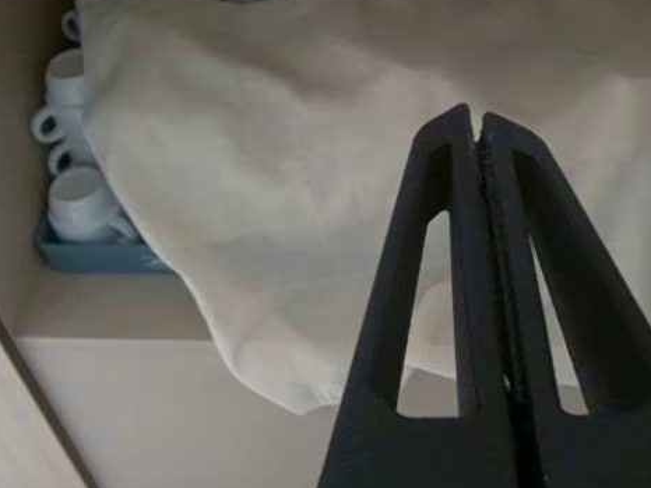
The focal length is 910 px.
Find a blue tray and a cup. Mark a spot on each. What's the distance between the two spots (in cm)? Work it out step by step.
Blue tray: pixel (77, 257), depth: about 93.5 cm
Cup: pixel (83, 202), depth: about 91.6 cm
Difference across the image: about 6.0 cm
Depth difference = 93.5 - 91.6 = 1.9 cm
Total distance = sqrt(difference across the image^2 + depth difference^2) = sqrt(6.0^2 + 1.9^2) = 6.3 cm
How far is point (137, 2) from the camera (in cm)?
89.7
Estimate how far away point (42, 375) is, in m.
0.936
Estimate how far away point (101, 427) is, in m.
0.998
